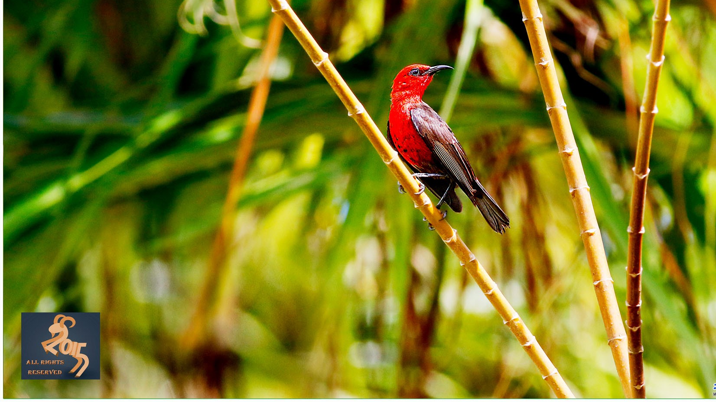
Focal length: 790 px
Question: need width of the red bird at (435,146)
[meters]
Answer: Approx. 0.030 metres

Question: What would a ruler say the red bird at (435,146) is, lengthwise, in meters?
Answer: Approx. 0.101 metres

Question: What's the distance to the red bird at (435,146) from the camera position, in meters?
Answer: Approx. 0.429 metres

